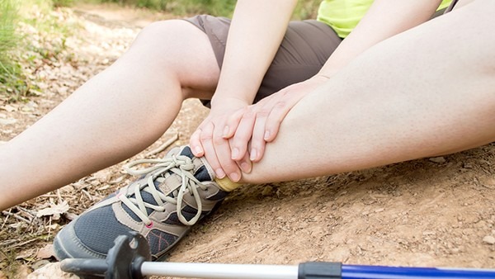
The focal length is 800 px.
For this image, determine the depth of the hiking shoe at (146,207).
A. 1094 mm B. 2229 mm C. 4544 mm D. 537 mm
A. 1094 mm
